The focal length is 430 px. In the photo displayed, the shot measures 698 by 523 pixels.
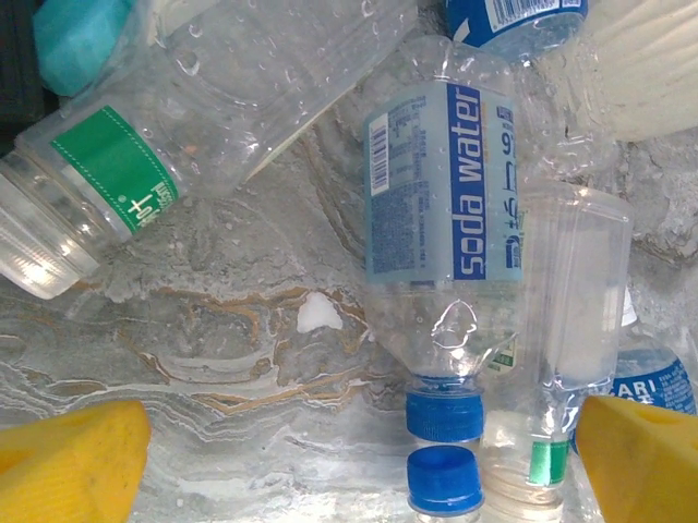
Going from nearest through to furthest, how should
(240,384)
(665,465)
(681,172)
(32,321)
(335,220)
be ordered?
(665,465) → (32,321) → (240,384) → (335,220) → (681,172)

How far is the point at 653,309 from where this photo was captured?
30.9 cm

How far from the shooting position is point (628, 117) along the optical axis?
262mm

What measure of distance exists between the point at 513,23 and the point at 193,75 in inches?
5.86

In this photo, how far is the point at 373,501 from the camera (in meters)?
0.194

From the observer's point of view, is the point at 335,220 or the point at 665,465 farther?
the point at 335,220

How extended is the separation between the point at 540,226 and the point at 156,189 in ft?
0.493

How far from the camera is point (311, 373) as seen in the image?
18.7cm

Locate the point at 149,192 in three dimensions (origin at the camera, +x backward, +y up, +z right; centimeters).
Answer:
(-12.5, 2.0, -6.0)

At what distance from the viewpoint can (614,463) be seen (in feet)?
0.261

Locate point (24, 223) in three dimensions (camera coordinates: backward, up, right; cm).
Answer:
(-10.7, 1.0, -8.4)

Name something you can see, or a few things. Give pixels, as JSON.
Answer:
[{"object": "soda water bottle", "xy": [442, 185]}]

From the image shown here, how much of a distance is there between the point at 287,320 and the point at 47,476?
119 mm

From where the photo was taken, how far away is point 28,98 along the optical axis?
4.45 inches

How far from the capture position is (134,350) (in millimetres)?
157

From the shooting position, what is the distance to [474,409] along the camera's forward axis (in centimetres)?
17.3

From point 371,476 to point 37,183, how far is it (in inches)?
6.76

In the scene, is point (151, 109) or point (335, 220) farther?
point (335, 220)
